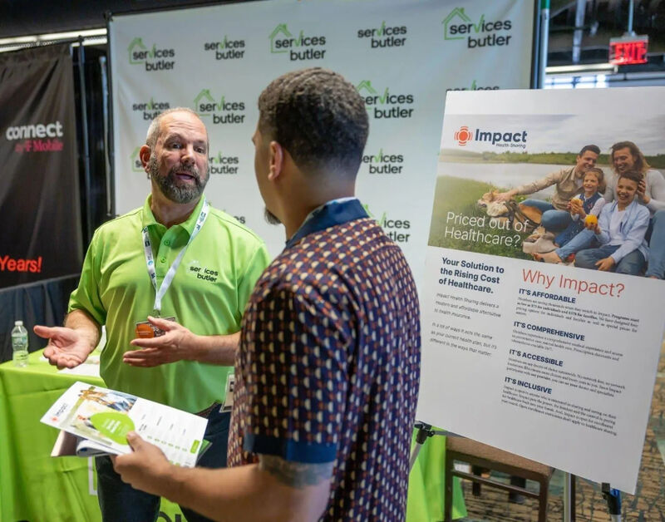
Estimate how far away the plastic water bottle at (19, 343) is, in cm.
268.9
